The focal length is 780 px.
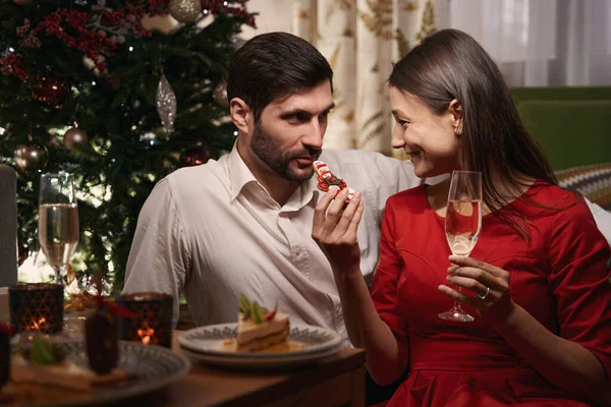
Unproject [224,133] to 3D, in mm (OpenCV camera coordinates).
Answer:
(-364, -314, 3490)

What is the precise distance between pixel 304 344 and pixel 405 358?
0.77 meters

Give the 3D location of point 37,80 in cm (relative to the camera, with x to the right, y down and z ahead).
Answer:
(-115, -53, 333)

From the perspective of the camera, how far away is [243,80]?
2.17 metres

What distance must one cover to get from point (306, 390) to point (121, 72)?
7.94 feet

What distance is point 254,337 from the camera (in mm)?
1149

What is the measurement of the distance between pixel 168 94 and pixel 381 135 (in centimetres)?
119

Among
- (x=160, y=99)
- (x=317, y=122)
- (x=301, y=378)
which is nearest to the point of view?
(x=301, y=378)

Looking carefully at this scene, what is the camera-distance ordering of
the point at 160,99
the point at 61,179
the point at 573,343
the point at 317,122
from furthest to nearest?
the point at 160,99
the point at 317,122
the point at 573,343
the point at 61,179

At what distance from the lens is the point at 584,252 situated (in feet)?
5.75

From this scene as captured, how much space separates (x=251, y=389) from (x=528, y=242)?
99 cm

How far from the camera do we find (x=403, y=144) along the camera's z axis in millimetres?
1931

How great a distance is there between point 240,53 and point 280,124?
26cm

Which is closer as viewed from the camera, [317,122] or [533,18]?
[317,122]

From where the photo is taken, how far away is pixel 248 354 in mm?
1109

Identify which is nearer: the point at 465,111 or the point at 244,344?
the point at 244,344

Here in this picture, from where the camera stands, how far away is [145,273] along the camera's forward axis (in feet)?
6.57

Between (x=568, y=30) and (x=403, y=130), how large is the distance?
6.10 feet

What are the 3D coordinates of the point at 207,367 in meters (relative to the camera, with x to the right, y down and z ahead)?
(-0.15, 0.25, 1.16)

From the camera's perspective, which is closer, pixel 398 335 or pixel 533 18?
pixel 398 335

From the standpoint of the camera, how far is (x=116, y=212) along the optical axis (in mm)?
3445

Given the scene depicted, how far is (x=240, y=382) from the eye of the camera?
1.08 m

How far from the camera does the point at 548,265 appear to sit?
70.9 inches
